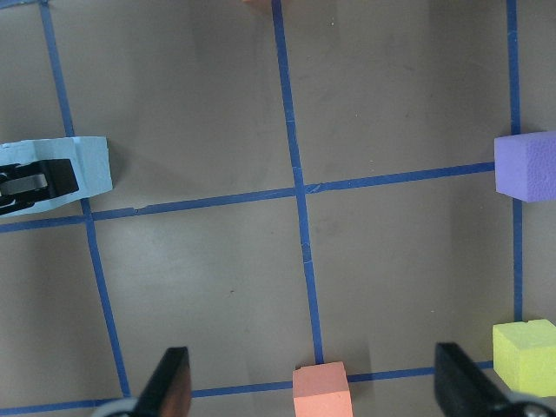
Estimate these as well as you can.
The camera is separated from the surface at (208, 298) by 0.475 m.
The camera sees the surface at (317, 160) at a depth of 0.440 m.
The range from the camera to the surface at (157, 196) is 0.454 m.
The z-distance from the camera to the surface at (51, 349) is 0.496 m.
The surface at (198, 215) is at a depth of 0.456 m.
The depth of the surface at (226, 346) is 0.487 m.
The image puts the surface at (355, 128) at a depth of 0.432 m.
